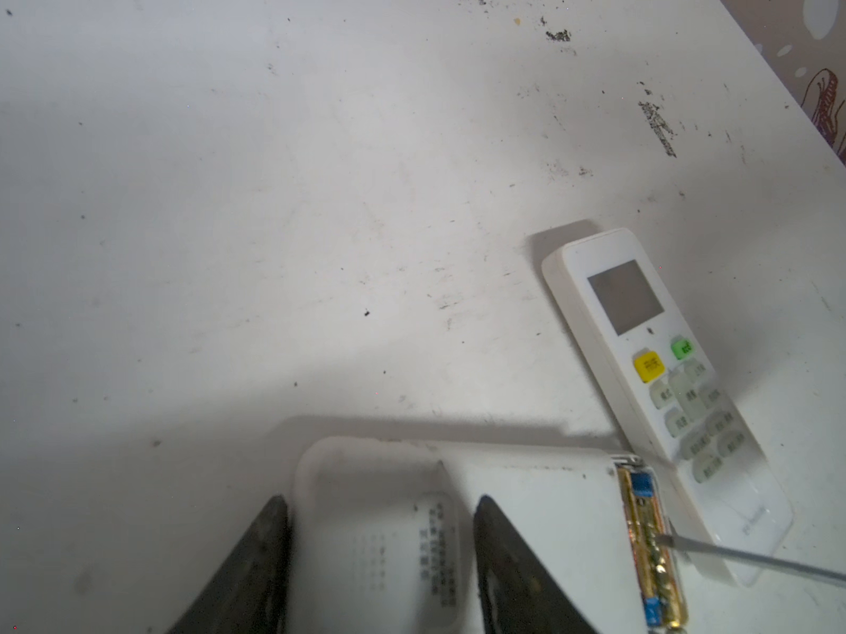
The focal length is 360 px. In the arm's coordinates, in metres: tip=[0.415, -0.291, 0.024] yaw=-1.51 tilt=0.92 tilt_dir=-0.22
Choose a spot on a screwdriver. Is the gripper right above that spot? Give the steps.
Screwdriver: at (754, 560)
Where the gripper would land: (377, 515)
Gap right in the image ≈ 0.142 m
Gap up in the image ≈ -0.019 m
Image right, in the arm's axes = (cos(yaw), sin(yaw)) = (cos(-1.51), sin(-1.51)) = (0.061, -0.998)
Image up, in the arm's axes = (-sin(yaw), cos(yaw)) = (0.998, 0.061)
Move = gap right × image right + gap up × image up = 0.142 × (0.061, -0.998) + (-0.019) × (0.998, 0.061) = (-0.010, -0.143) m
New position = tip + move = (0.415, -0.291) + (-0.010, -0.143) = (0.405, -0.434) m
Length of the move = √((-0.010)² + (-0.143)²) = 0.143 m
Lined up (within 0.02 m)? 0.143 ≥ 0.02, so no
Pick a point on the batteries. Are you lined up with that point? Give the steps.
Batteries: at (649, 549)
Where the gripper would land: (377, 515)
Gap right in the image ≈ 0.097 m
Gap up in the image ≈ -0.013 m
Image right, in the arm's axes = (cos(yaw), sin(yaw)) = (cos(-1.51), sin(-1.51)) = (0.061, -0.998)
Image up, in the arm's axes = (-sin(yaw), cos(yaw)) = (0.998, 0.061)
Move = gap right × image right + gap up × image up = 0.097 × (0.061, -0.998) + (-0.013) × (0.998, 0.061) = (-0.007, -0.098) m
New position = tip + move = (0.415, -0.291) + (-0.007, -0.098) = (0.408, -0.389) m
Length of the move = √((-0.007)² + (-0.098)²) = 0.098 m
Lined up (within 0.02 m)? 0.098 ≥ 0.02, so no
